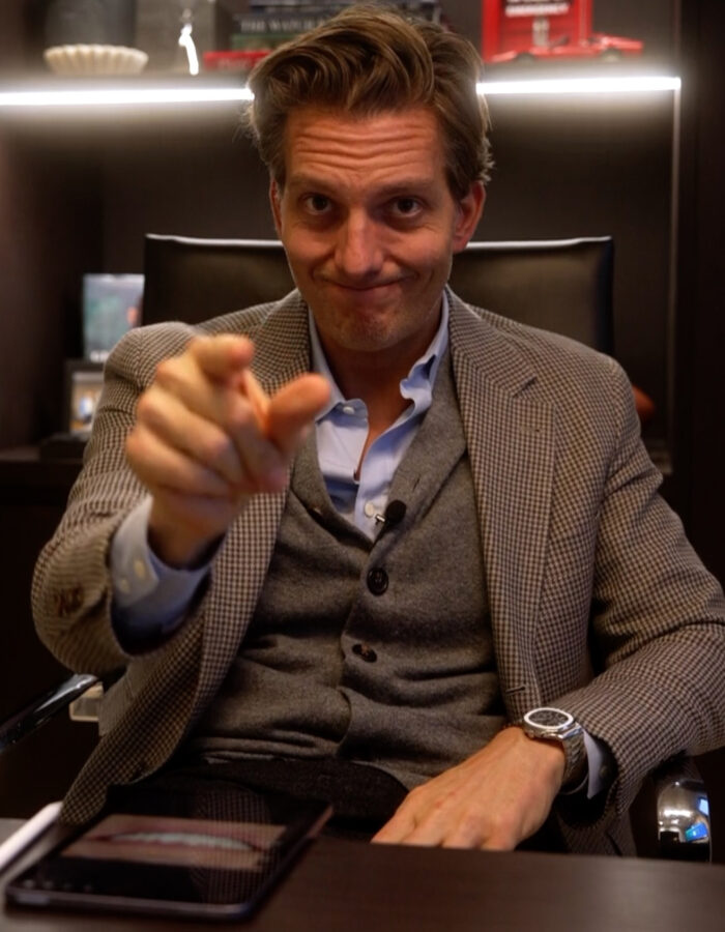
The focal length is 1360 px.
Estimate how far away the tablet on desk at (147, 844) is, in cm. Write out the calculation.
Endpoints: (7, 903), (329, 810)
True size ~ 20.9 cm
Size in the image = sqrt((329 - 7)**2 + (903 - 810)**2) = 335 px
Distance from the camera = focal length * true size / size in the image = 1360 * 20.9 / 335 = 84.8 cm
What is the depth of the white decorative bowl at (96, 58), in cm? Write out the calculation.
Endpoints: (43, 60), (148, 60)
True size ~ 20.5 cm
Size in the image = 148 - 43 = 105 px
Distance from the camera = focal length * true size / size in the image = 1360 * 20.5 / 105 = 265.5 cm
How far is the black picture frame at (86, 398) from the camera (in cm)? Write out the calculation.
Endpoints: (83, 360), (83, 436)
True size ~ 15.6 cm
Size in the image = 436 - 360 = 76 px
Distance from the camera = focal length * true size / size in the image = 1360 * 15.6 / 76 = 279.2 cm
